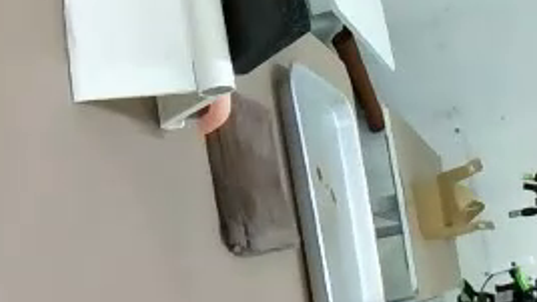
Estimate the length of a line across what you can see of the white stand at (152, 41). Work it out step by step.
Real size ≈ 11.0 cm
Edges: (68, 54), (225, 31)
Size in pixels = √((225 - 68)² + (54 - 31)²) = 159 px
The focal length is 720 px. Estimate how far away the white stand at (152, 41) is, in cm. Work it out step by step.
Distance from the camera = focal length · real size / size in pixels = 720 · 11.0 / 159 = 49.8 cm
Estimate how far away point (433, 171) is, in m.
3.03
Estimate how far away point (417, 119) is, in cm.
421.6
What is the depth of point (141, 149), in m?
0.56
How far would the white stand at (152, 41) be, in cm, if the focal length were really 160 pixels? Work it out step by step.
Distance from the camera = focal length · real size / size in pixels = 160 · 11.0 / 159 = 11.1 cm
